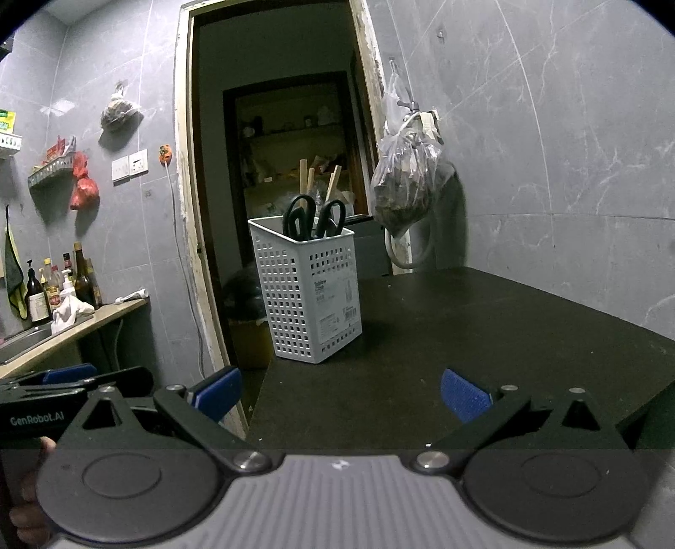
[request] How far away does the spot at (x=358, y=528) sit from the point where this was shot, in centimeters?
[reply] 4 cm.
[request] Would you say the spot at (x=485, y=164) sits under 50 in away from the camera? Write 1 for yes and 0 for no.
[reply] 1
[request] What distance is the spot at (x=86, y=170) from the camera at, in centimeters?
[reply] 88 cm.
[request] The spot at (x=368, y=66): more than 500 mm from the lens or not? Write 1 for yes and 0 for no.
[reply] 1
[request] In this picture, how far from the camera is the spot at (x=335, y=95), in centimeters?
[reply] 209 cm.
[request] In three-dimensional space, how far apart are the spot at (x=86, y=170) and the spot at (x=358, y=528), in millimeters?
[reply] 1446 mm.
